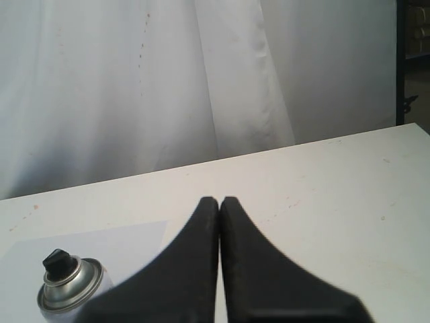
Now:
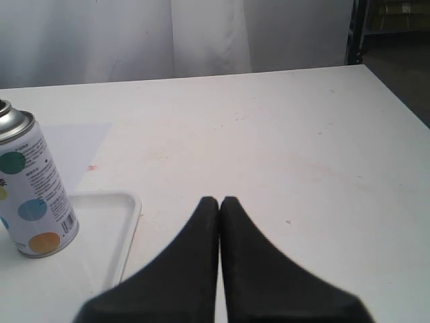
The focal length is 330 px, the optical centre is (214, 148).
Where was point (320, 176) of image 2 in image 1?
[394, 279]
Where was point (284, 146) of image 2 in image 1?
[346, 238]
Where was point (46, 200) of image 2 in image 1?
out of view
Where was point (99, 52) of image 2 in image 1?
[146, 141]
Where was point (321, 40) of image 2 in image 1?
[363, 99]
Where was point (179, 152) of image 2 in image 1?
hidden
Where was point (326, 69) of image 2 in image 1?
[375, 132]
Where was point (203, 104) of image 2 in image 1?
[252, 189]
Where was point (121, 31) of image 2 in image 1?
[165, 120]
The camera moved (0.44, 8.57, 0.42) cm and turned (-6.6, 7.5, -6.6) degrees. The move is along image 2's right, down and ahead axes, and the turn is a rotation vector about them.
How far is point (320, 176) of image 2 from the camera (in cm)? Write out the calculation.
Same point in image 1: (394, 279)
Lens distortion: small
Without the rotation = (394, 279) rotated by (6.6, -7.5, 6.6) degrees = (323, 246)
Disparity in y = 246 - 176 = 70 px
Pixels from centre = 246 - 148 = 98 px
Depth = (focal length * move down - pixels from centre * move ahead) / disparity = (330 * 8.57 - 98 * 0.42) / 70 = (2828.1 - 41.16) / 70 = 2786.94 / 70 = 39.8 cm
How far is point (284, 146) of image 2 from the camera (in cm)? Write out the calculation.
Same point in image 1: (346, 238)
Lens distortion: small
Without the rotation = (346, 238) rotated by (6.6, -7.5, 6.6) degrees = (287, 207)
Disparity in y = 207 - 146 = 61 px
Pixels from centre = 207 - 148 = 59 px
Depth = (focal length * move down - pixels from centre * move ahead) / disparity = (330 * 8.57 - 59 * 0.42) / 61 = (2828.1 - 24.78) / 61 = 2803.32 / 61 = 46.0 cm
